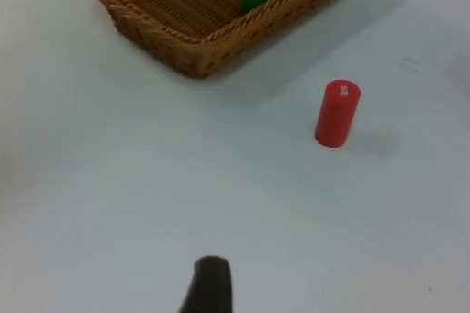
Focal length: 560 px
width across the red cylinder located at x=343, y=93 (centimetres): 2.9
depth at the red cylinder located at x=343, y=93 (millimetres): 475
